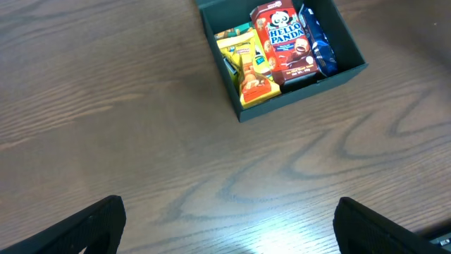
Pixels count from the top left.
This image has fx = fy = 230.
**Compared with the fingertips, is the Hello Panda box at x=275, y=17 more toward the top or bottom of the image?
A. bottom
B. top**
B.

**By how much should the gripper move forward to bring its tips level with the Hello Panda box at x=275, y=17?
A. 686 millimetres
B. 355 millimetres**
B.

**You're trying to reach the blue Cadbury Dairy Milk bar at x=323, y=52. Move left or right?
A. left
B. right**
B.

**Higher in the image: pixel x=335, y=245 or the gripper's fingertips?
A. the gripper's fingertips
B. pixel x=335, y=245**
A.

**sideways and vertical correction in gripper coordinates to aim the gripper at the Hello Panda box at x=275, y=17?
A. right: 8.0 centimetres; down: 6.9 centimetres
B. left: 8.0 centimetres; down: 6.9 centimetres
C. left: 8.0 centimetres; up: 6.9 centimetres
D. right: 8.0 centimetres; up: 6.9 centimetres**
D.

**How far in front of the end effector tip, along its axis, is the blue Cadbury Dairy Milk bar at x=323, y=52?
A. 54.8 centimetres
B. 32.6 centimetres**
B.

